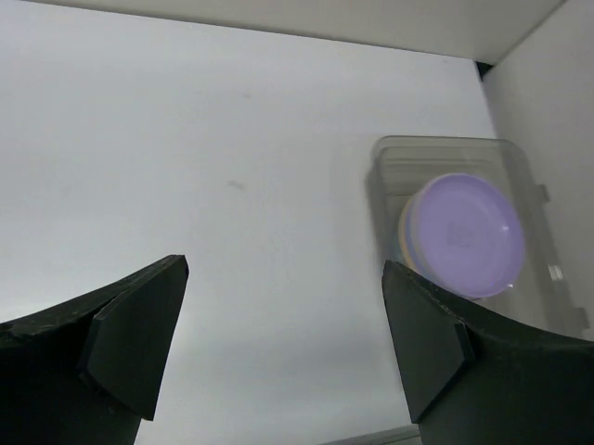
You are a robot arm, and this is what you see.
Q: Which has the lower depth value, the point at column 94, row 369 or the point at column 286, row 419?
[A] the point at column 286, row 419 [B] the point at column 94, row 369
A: B
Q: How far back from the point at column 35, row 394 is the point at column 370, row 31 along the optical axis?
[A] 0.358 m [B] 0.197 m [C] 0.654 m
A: C
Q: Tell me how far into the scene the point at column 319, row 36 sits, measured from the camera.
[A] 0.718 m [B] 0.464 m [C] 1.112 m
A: A
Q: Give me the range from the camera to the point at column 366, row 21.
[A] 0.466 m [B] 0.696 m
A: B
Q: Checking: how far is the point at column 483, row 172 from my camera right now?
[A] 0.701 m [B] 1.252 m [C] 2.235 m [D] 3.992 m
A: A
